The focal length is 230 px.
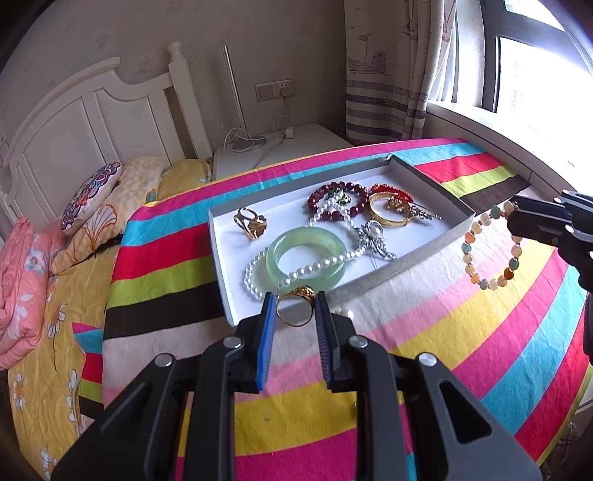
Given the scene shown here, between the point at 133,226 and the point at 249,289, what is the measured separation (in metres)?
0.263

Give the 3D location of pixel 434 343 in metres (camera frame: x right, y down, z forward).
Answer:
(0.117, 0.085, 0.154)

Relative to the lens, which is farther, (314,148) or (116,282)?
(314,148)

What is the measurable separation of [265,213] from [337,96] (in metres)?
0.989

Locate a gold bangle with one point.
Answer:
[389, 211]

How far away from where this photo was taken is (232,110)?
0.867 metres

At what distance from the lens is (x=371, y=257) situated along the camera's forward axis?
0.226 meters

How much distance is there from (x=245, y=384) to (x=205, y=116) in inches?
41.65

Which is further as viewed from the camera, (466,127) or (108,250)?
(108,250)

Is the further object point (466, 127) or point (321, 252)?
point (466, 127)

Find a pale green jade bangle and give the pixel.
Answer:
(306, 258)

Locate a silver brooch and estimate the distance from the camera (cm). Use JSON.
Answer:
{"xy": [376, 241], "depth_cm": 22.8}

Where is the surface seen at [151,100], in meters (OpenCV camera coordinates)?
(-0.605, -0.598, 0.673)

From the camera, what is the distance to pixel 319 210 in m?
0.266

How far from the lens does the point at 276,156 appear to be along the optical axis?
0.766 metres

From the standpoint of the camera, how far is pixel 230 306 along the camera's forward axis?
17.9cm

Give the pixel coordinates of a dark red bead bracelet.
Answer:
(335, 200)

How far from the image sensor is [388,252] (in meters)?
0.224

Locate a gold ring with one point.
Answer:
[295,310]

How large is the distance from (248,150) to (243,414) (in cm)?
88.4

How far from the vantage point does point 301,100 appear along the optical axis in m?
0.926

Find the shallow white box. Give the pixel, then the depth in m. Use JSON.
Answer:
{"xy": [237, 274], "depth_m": 0.231}

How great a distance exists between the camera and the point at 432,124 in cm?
55.5
